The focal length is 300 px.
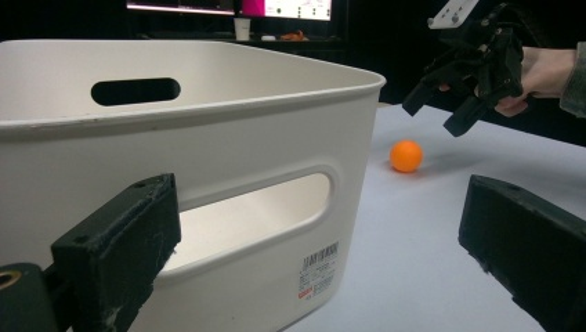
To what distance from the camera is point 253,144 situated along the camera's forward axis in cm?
11.4

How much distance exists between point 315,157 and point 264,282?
2.74 inches

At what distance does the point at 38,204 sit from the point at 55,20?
129.9 centimetres

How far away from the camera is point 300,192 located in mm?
254

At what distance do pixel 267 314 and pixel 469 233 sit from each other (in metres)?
0.12

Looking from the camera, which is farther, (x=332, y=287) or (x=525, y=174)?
(x=525, y=174)

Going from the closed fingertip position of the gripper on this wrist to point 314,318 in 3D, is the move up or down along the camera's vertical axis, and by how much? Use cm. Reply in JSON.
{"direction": "down", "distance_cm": 9.2}

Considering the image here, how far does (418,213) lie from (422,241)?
0.148ft

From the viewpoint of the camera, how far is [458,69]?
1.190ft

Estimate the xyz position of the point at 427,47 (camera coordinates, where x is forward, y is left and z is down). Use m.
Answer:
(1.307, -0.589, -0.519)

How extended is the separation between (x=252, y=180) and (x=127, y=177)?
4.5 cm

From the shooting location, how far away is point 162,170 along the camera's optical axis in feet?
0.32

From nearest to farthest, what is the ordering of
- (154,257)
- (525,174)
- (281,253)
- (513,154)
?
(154,257), (281,253), (525,174), (513,154)

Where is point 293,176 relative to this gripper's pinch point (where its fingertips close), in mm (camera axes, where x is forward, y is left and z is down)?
(20, 9, -3)

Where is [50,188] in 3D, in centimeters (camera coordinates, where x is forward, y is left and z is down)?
(8.4, 6.8, 0.6)

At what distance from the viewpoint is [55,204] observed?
8.6cm

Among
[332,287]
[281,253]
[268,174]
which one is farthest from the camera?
[332,287]

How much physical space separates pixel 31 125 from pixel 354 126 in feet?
0.39

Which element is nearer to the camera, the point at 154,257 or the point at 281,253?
the point at 154,257

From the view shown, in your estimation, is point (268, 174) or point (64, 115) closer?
point (268, 174)

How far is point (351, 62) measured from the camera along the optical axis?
1645 millimetres

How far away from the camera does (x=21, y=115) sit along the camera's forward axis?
9.52 inches

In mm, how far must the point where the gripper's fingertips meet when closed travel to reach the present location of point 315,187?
123

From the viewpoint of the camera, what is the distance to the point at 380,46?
152.2 cm

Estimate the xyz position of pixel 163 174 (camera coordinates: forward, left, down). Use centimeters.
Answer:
(9.4, 4.0, 0.3)

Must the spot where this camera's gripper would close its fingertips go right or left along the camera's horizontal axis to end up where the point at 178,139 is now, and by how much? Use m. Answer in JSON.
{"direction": "left", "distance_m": 0.046}

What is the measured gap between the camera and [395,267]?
0.24m
